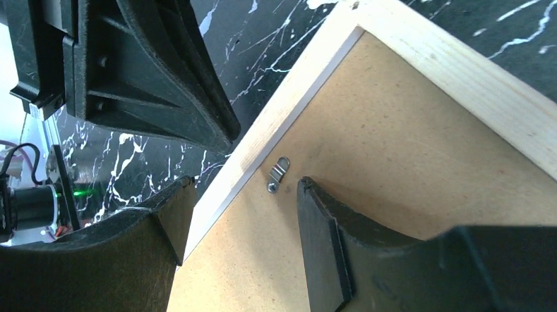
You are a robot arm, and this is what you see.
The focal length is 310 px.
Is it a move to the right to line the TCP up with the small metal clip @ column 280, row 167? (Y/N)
Y

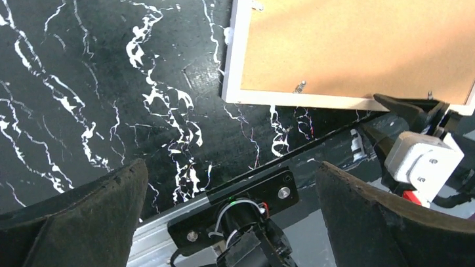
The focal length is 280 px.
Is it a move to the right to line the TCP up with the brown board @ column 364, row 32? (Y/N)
Y

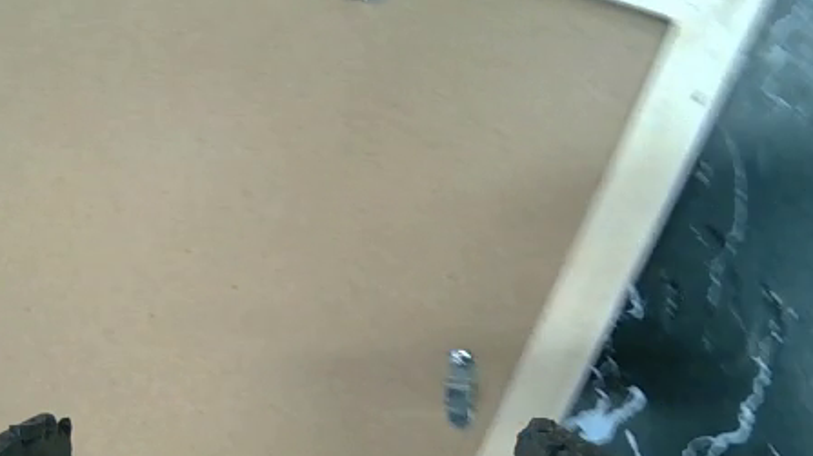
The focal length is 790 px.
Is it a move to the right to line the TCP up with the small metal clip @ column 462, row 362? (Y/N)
Y

